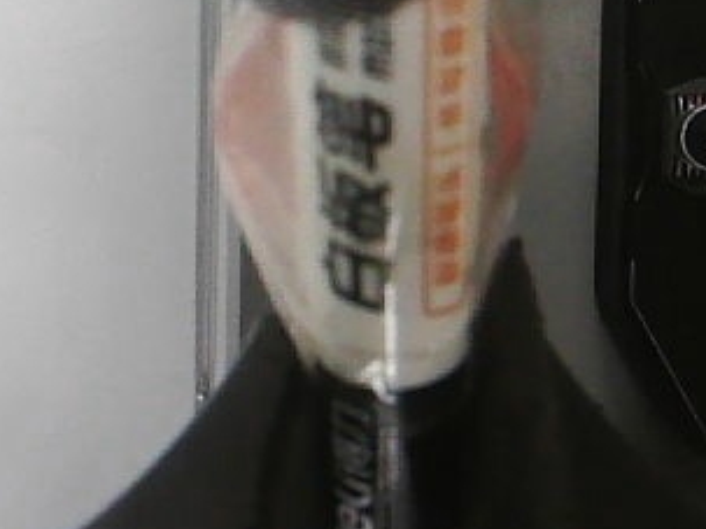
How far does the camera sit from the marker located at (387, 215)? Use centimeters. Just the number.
9.2

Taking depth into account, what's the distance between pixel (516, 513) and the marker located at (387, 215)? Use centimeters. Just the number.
2.4

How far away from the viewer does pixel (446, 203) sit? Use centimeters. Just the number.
9.2

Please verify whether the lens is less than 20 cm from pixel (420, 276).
yes

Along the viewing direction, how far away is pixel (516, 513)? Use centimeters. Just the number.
8.5

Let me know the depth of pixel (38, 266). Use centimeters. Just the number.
25.9

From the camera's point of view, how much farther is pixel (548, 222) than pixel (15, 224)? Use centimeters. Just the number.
65.1

